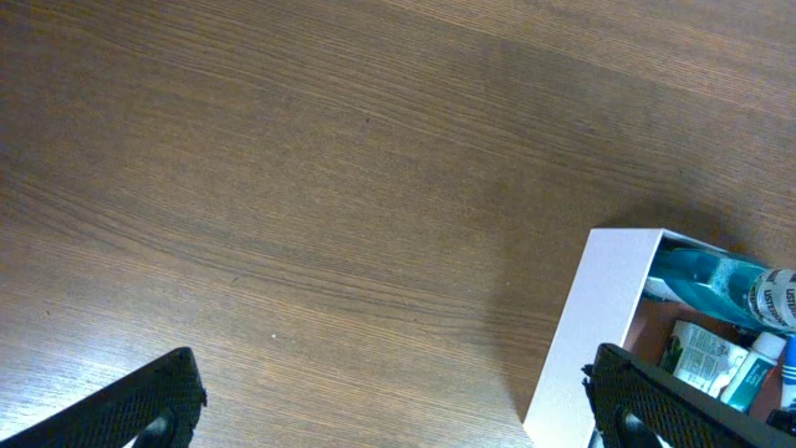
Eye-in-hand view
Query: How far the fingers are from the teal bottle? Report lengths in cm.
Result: 23.1 cm
